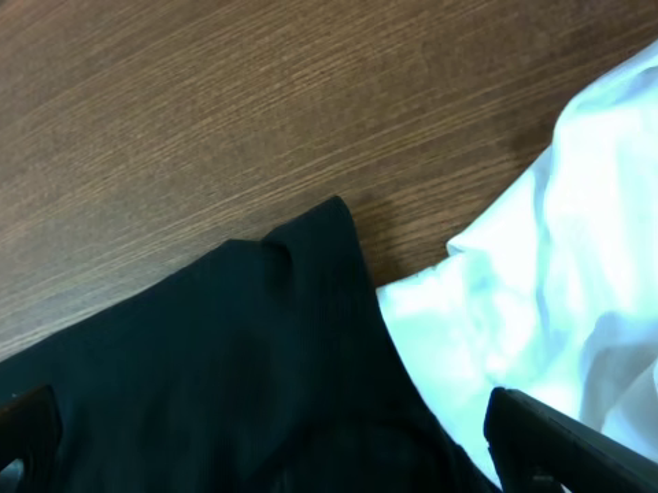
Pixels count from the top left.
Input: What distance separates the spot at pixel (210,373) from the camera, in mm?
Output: That's 182 mm.
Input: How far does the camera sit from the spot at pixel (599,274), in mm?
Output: Roughly 148 mm from the viewpoint.
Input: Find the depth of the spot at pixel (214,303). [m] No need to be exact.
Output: It's 0.19 m away.
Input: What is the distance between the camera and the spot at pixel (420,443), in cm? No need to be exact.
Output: Roughly 16 cm from the viewpoint.
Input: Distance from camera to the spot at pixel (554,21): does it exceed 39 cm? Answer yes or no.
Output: no
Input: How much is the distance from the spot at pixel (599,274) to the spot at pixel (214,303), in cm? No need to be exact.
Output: Somewhere around 14 cm.
